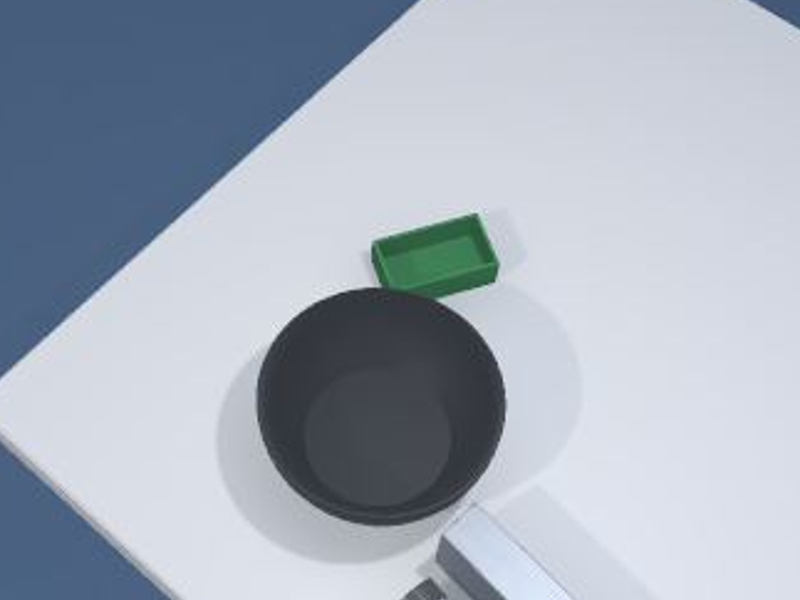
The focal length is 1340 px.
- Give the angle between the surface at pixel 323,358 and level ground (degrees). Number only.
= 53
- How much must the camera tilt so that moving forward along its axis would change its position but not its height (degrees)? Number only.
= 61
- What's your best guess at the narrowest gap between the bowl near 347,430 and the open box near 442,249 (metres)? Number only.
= 0.02
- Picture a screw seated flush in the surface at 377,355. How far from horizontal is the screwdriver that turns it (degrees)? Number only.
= 43
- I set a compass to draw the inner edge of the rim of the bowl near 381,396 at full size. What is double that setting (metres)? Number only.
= 0.14
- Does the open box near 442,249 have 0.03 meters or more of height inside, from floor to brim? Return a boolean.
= False
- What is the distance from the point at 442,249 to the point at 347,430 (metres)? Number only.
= 0.15
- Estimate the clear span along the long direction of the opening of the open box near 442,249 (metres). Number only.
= 0.07
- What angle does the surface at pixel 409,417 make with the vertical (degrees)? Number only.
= 90
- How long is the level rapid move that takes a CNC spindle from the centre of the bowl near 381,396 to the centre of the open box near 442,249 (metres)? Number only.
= 0.12
